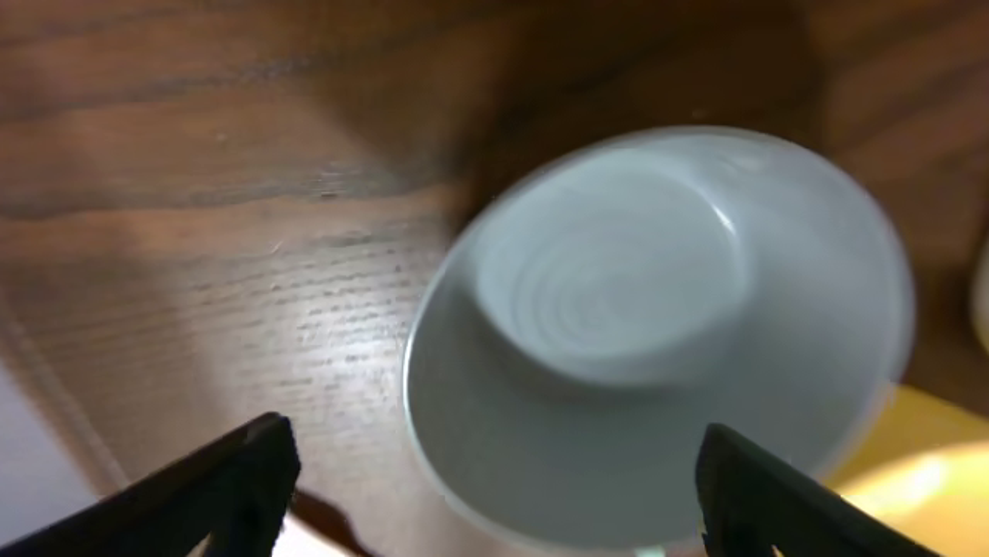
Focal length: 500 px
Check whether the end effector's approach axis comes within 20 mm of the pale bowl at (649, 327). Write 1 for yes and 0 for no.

0

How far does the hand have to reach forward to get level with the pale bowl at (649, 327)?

Something like 71 mm.

